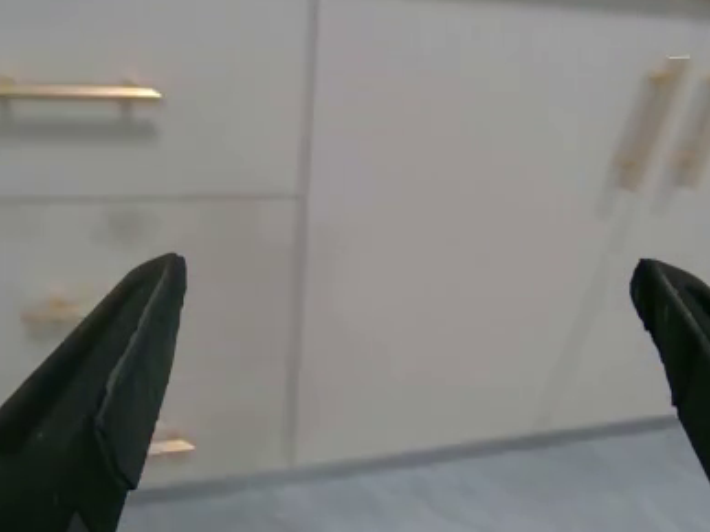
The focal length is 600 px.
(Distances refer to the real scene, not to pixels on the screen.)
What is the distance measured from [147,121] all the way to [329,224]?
0.22m

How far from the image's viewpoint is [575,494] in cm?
96.5

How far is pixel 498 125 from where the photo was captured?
66.5 centimetres

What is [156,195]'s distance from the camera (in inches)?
23.74

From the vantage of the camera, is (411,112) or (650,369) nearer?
(411,112)

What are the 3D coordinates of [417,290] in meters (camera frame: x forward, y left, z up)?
(0.785, -0.082, -0.032)

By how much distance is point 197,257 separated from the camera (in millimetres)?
657

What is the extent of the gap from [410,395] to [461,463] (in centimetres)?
18.4

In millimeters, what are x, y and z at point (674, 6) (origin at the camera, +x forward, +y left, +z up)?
(631, -340, 276)

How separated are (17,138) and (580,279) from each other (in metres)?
0.72

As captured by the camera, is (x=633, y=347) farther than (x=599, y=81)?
Yes

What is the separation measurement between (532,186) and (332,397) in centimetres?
40.5

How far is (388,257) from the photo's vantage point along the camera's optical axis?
28.99 inches

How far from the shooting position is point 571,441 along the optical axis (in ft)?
3.45

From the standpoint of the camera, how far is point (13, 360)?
0.67 m

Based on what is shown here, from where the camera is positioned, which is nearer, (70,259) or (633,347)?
(70,259)

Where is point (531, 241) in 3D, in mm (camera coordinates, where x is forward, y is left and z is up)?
(790, -234, 33)

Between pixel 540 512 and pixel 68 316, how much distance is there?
750 millimetres

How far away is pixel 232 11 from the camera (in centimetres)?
52.0

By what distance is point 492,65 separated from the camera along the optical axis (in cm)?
61.6

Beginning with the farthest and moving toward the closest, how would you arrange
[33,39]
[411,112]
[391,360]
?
[391,360], [411,112], [33,39]

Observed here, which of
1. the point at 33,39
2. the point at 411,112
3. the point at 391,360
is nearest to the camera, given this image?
the point at 33,39

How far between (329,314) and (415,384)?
21.9 cm
